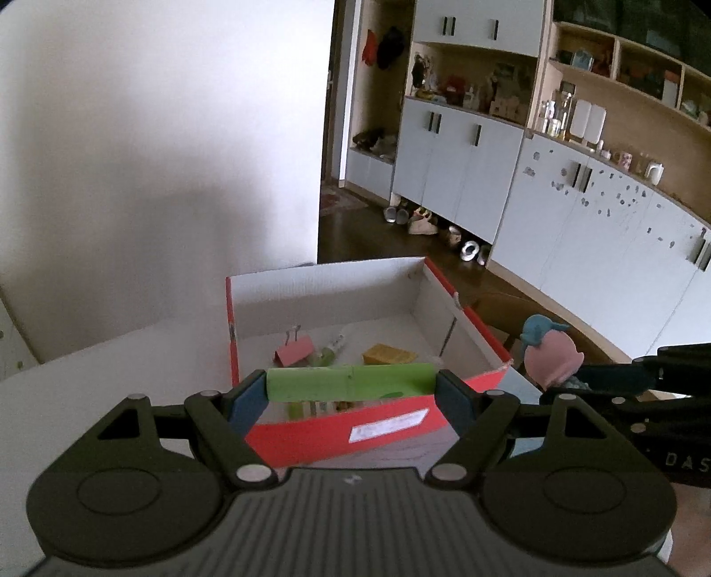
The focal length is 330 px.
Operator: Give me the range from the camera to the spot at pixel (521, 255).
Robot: Approx. 1.81 m.
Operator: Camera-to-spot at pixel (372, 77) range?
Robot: Approx. 2.42 m.
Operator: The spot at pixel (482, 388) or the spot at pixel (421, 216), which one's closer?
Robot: The spot at pixel (482, 388).
